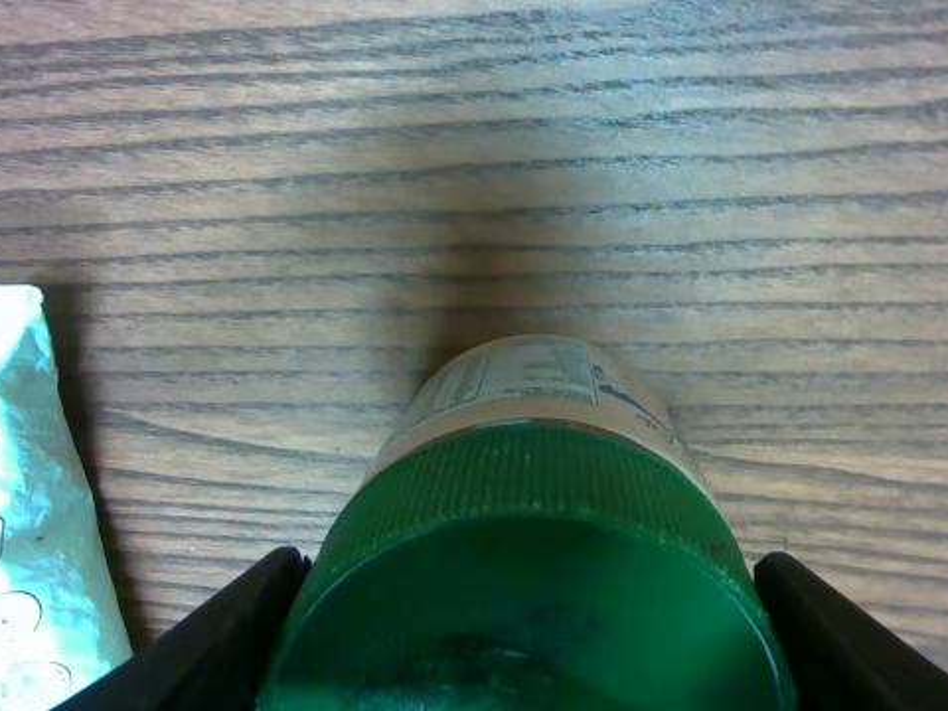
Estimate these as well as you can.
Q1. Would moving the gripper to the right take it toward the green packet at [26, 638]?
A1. no

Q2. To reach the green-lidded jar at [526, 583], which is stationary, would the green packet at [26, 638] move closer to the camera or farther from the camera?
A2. closer

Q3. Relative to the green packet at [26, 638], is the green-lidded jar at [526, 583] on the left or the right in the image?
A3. right

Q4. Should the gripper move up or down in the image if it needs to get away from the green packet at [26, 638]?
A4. up

